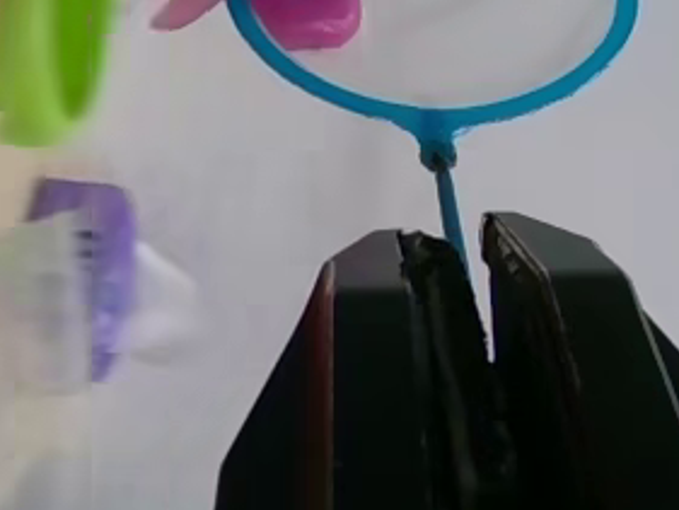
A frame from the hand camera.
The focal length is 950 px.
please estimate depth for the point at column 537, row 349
~6.8 centimetres
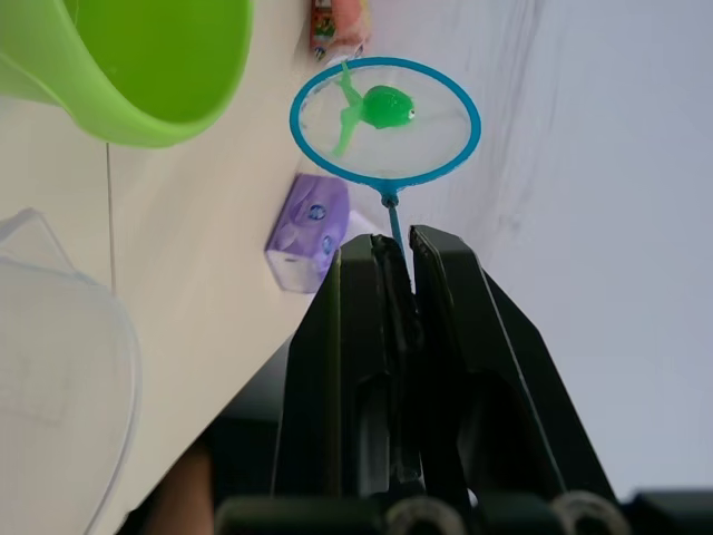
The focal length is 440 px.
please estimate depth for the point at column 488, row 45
~62.6 centimetres
